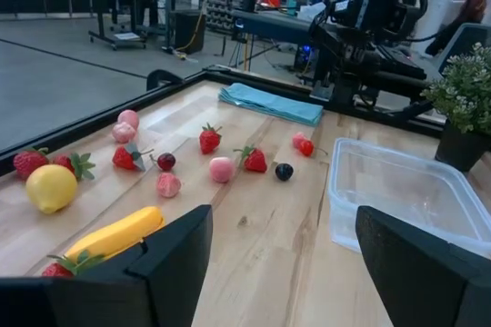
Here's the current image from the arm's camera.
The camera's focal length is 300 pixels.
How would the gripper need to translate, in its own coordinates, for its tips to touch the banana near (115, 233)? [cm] 13.6 cm to the left / 8.8 cm down / 12.4 cm forward
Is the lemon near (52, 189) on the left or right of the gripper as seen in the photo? left
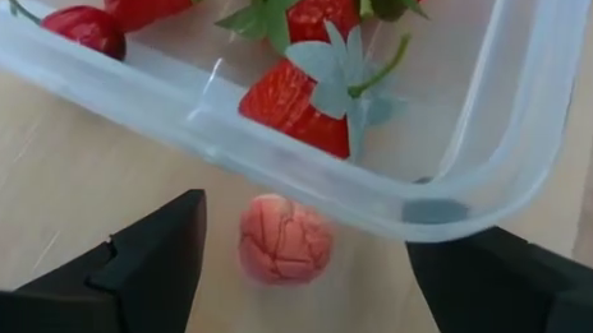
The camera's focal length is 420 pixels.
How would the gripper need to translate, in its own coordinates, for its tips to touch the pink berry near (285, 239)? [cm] 0.6 cm to the left / 0.6 cm down / 0.6 cm back
